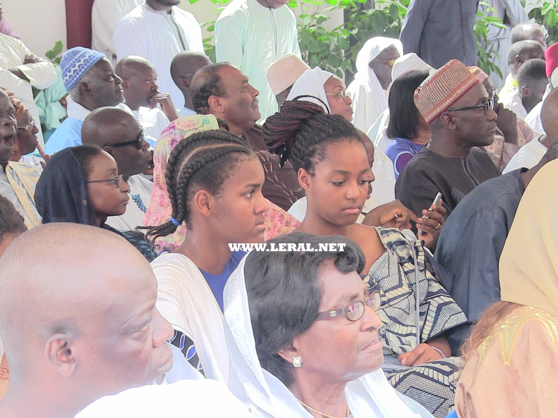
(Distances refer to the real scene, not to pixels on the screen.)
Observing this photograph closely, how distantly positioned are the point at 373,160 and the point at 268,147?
0.70 metres

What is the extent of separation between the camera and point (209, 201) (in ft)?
6.64

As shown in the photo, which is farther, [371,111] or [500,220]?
[371,111]

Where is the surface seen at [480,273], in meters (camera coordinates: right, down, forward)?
(0.66, 0.21, 2.25)

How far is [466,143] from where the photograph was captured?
303 centimetres

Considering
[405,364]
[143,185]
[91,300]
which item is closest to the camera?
[91,300]

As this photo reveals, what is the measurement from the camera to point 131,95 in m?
4.37

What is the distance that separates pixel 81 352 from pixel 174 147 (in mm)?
1230

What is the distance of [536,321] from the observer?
1.38m

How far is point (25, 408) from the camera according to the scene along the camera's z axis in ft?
3.58

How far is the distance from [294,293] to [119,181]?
1.40 m

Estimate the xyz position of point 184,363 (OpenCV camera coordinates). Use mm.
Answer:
(-234, 381, 1703)

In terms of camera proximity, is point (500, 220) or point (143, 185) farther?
point (143, 185)

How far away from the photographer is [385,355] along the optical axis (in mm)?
2178

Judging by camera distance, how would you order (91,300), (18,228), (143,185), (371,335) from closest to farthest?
(91,300)
(371,335)
(18,228)
(143,185)

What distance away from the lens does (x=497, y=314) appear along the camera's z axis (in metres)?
1.49

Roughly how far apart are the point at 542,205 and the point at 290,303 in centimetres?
58

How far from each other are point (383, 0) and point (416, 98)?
2341 mm

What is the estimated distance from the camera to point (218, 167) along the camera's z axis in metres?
2.04

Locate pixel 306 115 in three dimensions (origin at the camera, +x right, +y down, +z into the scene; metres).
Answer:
(0.10, -0.34, 2.50)

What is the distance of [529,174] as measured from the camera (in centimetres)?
237

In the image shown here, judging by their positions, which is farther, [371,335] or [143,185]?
[143,185]

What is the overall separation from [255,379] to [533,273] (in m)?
0.63
